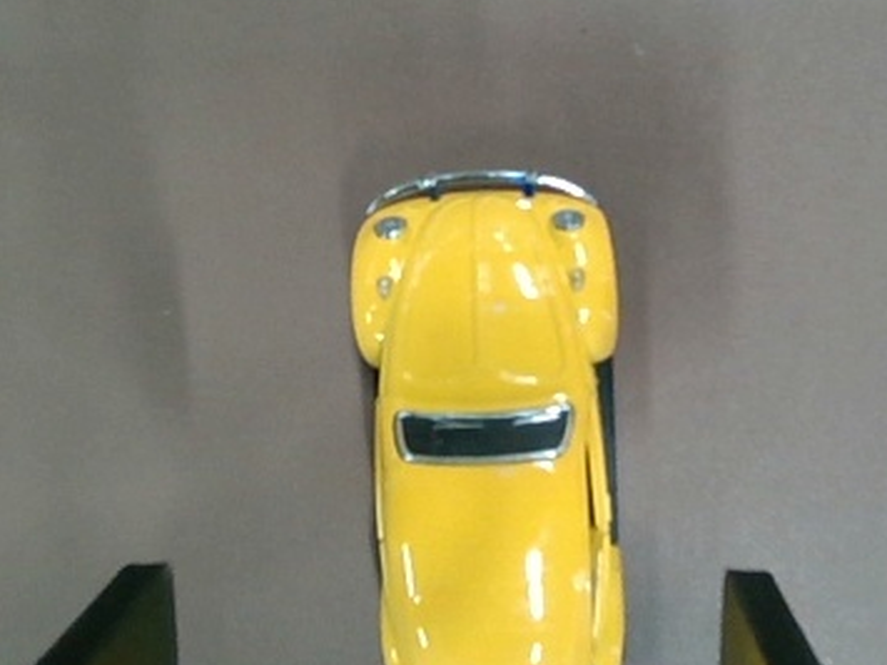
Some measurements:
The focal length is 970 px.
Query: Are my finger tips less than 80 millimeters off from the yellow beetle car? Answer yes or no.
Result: Yes
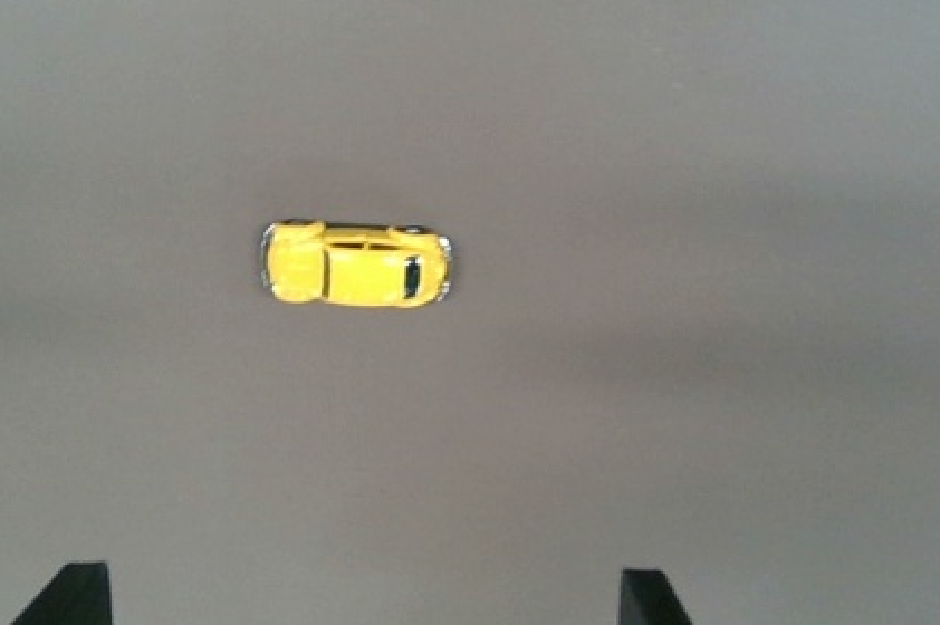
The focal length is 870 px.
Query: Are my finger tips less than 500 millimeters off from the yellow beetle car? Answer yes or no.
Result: Yes
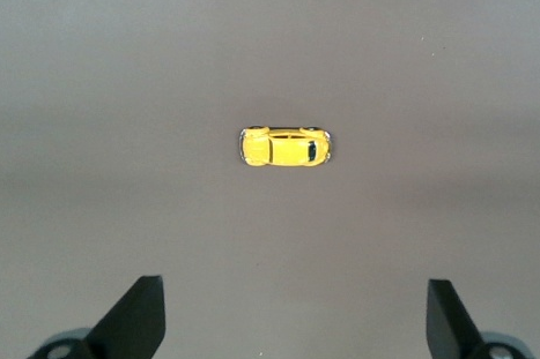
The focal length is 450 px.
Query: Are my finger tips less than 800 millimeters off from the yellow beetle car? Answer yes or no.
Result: Yes
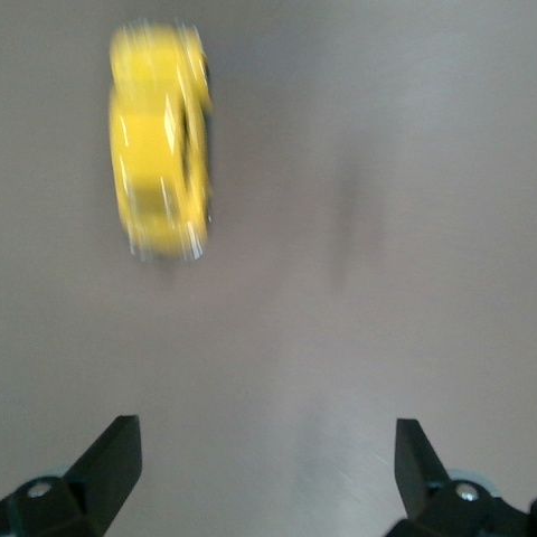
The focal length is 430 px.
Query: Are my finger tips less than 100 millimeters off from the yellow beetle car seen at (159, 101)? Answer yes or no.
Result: No
